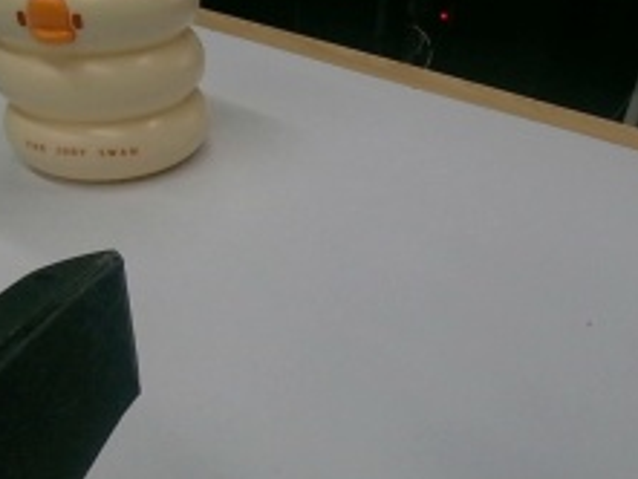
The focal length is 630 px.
[request] Has the point at x=252, y=301 got more than 200 mm of space between it and the camera?
a: Yes
b: No
[reply] a
[request] How far is the point at x=601, y=102 from me, looking through this camera?
a: 1057 mm
b: 1549 mm
c: 721 mm
[reply] b
[request] For this image, determine the depth of the point at x=460, y=289.
a: 89 mm
b: 152 mm
c: 261 mm
[reply] c
